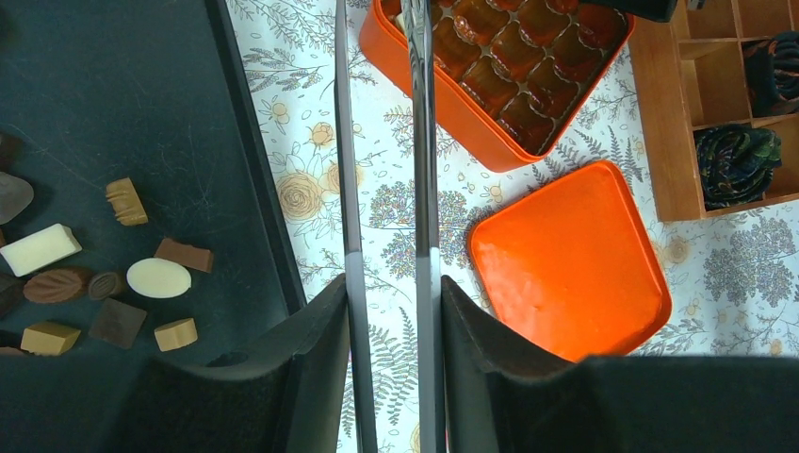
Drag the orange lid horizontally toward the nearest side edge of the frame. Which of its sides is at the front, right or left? right
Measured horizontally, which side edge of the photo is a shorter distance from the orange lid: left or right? right
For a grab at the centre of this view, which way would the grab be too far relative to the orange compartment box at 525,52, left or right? left
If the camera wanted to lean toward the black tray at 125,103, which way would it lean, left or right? left
